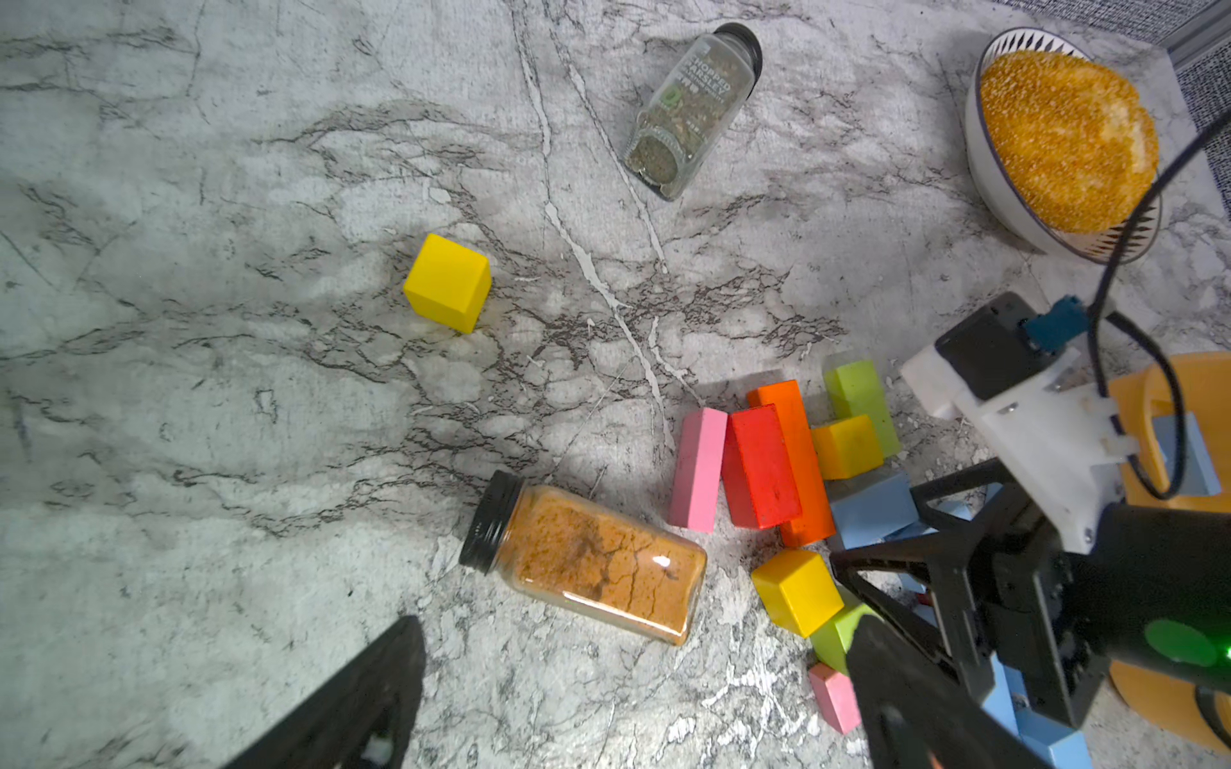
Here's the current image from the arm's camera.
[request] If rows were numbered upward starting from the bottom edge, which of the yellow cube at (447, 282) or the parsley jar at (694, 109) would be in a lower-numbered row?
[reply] the yellow cube
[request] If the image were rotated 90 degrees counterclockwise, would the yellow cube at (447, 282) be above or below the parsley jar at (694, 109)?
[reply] below
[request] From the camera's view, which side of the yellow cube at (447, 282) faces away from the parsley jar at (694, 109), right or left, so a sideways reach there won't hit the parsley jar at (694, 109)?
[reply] left
